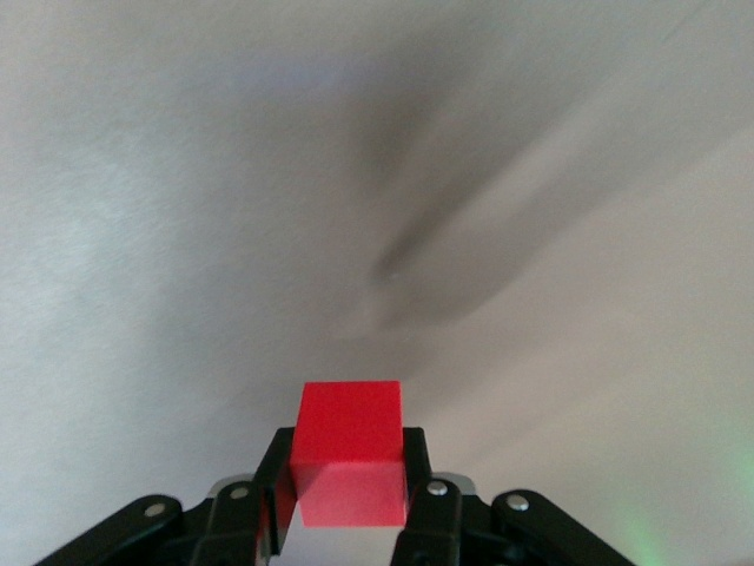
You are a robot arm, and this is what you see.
Tip to tip, the red cube at 346,456 measures about 4.7 centimetres.
The red cube at 346,456 is approximately 3.4 centimetres in width.
From the lens, the red cube at 346,456 is about 13.8 centimetres away.
